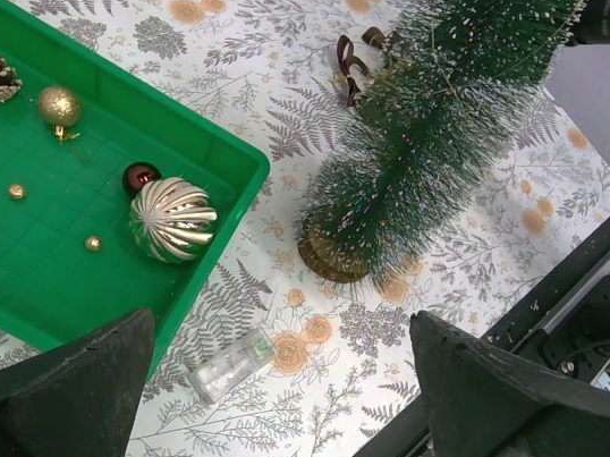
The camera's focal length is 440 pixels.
Since the red ball at x=138, y=174 won't move, the green tray at x=30, y=278 must go to the right in the image to meet it.
In this photo, the way the tree at x=468, y=51 must go, left or right, to reach the red ball at x=138, y=174 is left.
the on-screen vertical direction for getting the gold ball at x=60, y=106 to the green tray at x=30, y=278 is down
From the camera's view, the hand is located, with respect to the gold ball at x=60, y=106, on the right.
